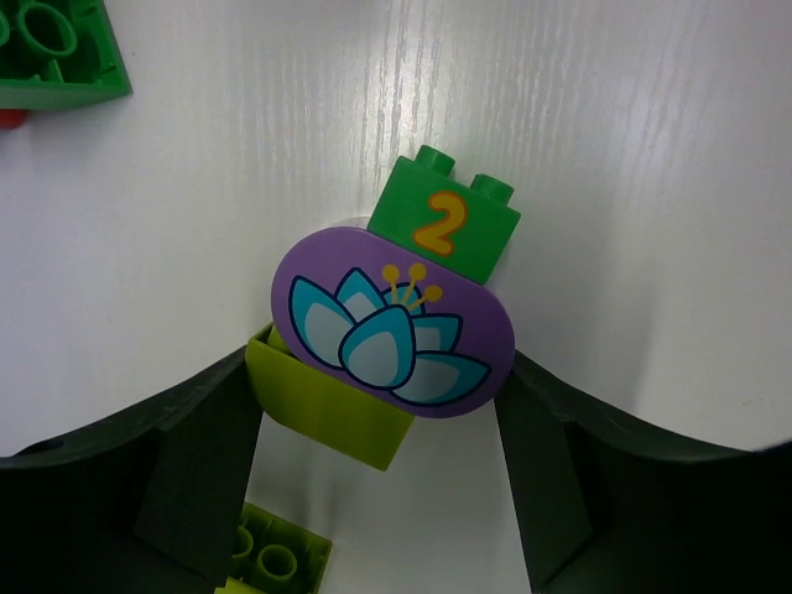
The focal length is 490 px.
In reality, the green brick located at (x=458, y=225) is 1.8 cm wide.
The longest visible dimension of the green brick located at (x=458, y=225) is 3.1 cm.
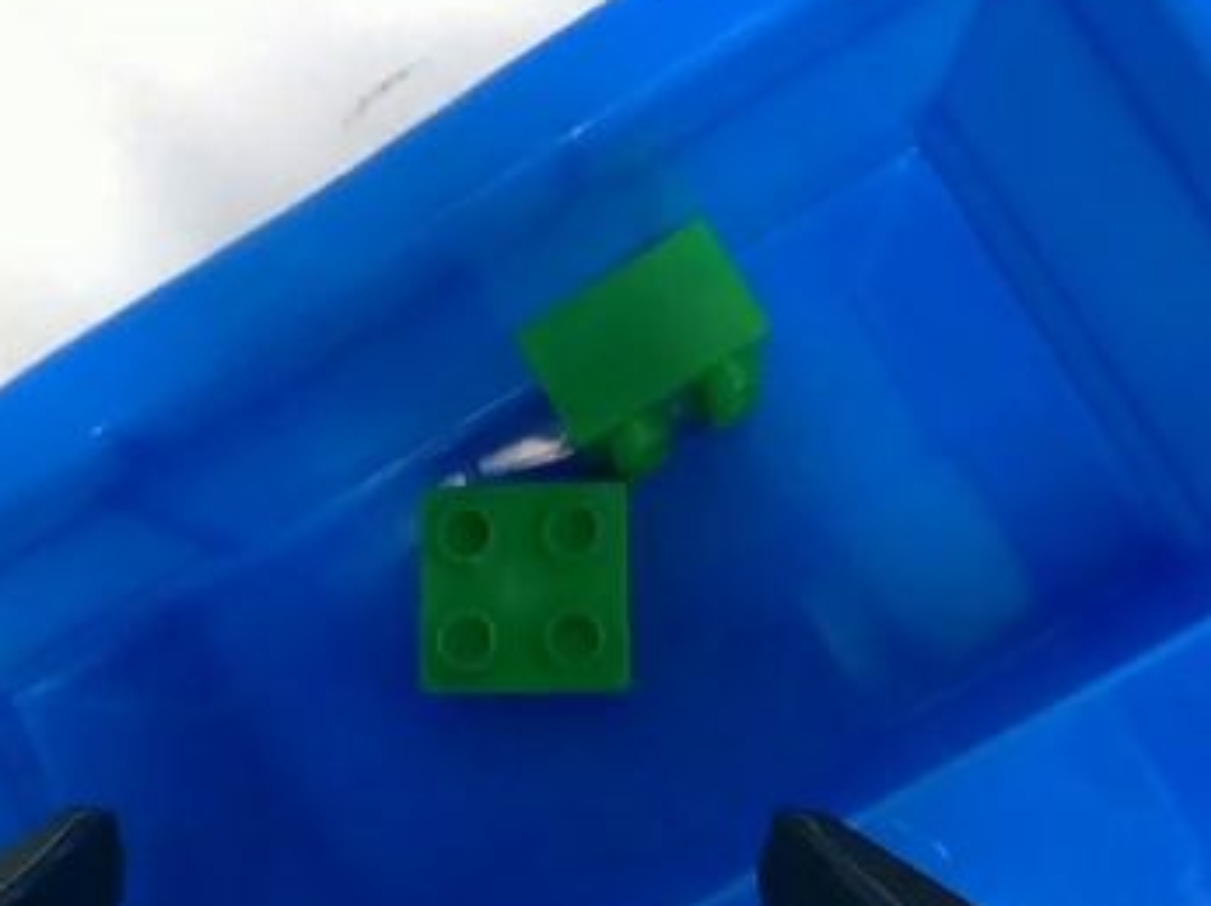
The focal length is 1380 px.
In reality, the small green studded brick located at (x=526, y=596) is 3.1 cm wide.
